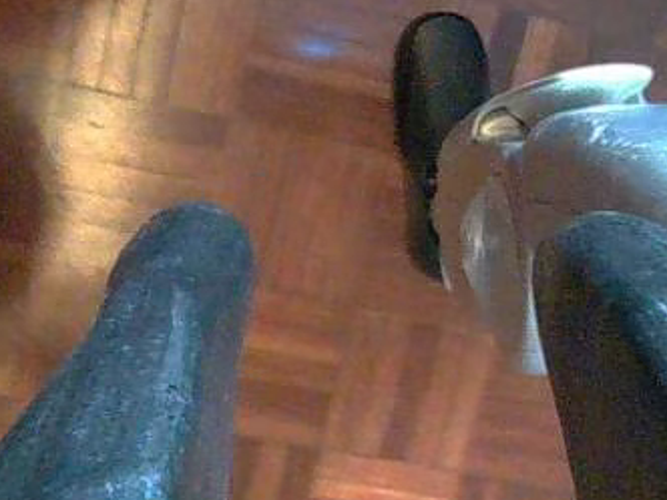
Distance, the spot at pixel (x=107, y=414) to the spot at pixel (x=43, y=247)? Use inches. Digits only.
23.9
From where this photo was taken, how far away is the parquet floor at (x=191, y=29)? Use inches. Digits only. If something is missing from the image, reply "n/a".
23.0
